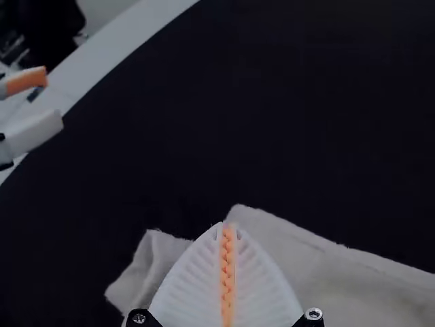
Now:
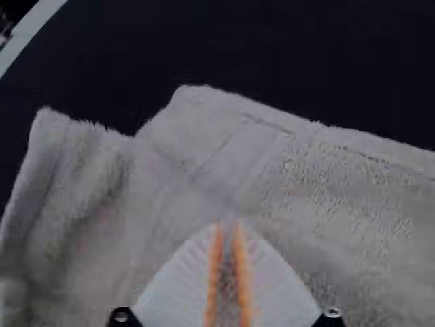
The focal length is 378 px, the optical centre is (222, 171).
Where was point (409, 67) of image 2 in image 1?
[418, 186]
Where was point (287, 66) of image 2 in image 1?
[326, 179]
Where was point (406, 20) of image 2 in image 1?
[421, 139]
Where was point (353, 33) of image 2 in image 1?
[379, 151]
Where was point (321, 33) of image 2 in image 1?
[353, 150]
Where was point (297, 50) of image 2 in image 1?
[334, 165]
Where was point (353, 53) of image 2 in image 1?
[377, 171]
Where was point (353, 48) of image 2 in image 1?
[378, 167]
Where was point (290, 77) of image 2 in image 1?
[328, 189]
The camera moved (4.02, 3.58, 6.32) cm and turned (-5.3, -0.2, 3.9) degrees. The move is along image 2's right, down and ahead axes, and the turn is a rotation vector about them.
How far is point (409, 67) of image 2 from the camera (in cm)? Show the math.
In image 1: (418, 186)
Lens distortion: too large to triangulate
Depth ~ 17.3 cm
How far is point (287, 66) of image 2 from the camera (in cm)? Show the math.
In image 1: (326, 179)
Lens distortion: too large to triangulate
Depth ~ 20.7 cm
